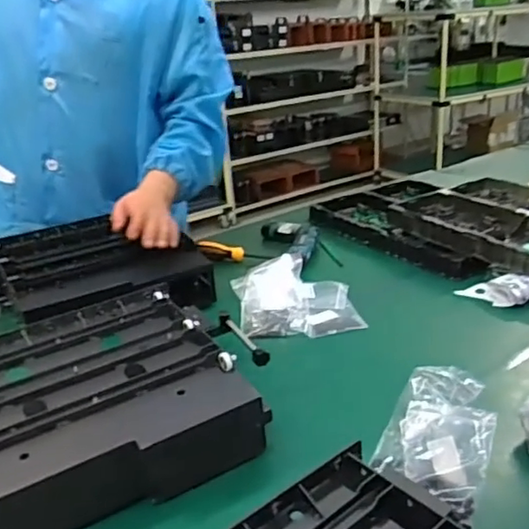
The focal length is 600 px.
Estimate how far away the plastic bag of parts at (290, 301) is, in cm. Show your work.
Edge pixels: (240, 325), (368, 325)
Real size ≈ 22.1 cm
Apparent size = 368 − 240 = 128 px
Depth = focal length × real size / apparent size = 600 × 22.1 / 128 = 103.6 cm
